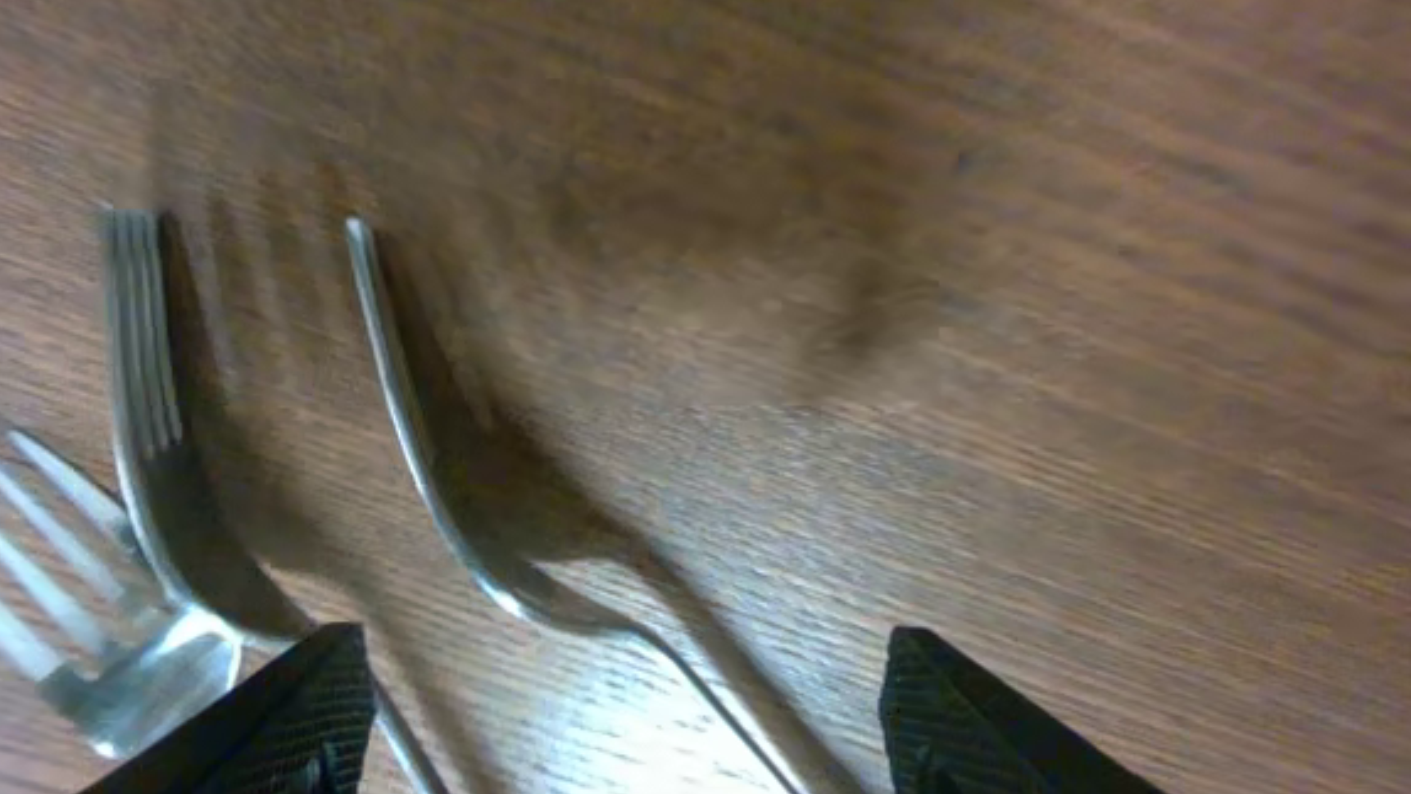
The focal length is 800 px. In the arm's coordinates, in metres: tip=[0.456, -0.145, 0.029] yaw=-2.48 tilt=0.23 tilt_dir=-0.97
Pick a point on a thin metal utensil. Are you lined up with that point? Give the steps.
Thin metal utensil: at (512, 583)
Going straight down, the gripper lands at: (614, 545)
Error right in the image ≈ -0.017 m
Error up in the image ≈ -0.007 m
Image right, in the arm's axes = (cos(yaw), sin(yaw)) = (cos(-2.48), sin(-2.48)) = (-0.789, -0.614)
Image up, in the arm's axes = (-sin(yaw), cos(yaw)) = (0.614, -0.789)
Move = error right × image right + error up × image up = -0.017 × (-0.789, -0.614) + (-0.007) × (0.614, -0.789) = (0.009, 0.016) m
Goal = tip + move = (0.456, -0.145) + (0.009, 0.016) = (0.465, -0.129) m
Distance to move = √(0.009² + 0.016²) = 0.018 m
Lined up (within 0.02 m)? 0.018 < 0.02, so yes
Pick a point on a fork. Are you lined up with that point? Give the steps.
Fork: at (178, 532)
Going straight down, the gripper lands at: (614, 545)
Error right in the image ≈ -0.071 m
Error up in the image ≈ 0.001 m
Image right, in the arm's axes = (cos(yaw), sin(yaw)) = (cos(-2.48), sin(-2.48)) = (-0.789, -0.614)
Image up, in the arm's axes = (-sin(yaw), cos(yaw)) = (0.614, -0.789)
Move = error right × image right + error up × image up = -0.071 × (-0.789, -0.614) + 0.001 × (0.614, -0.789) = (0.057, 0.043) m
Goal = tip + move = (0.456, -0.145) + (0.057, 0.043) = (0.513, -0.102) m
Distance to move = √(0.057² + 0.043²) = 0.071 m
Lined up (within 0.02 m)? 0.071 ≥ 0.02, so no
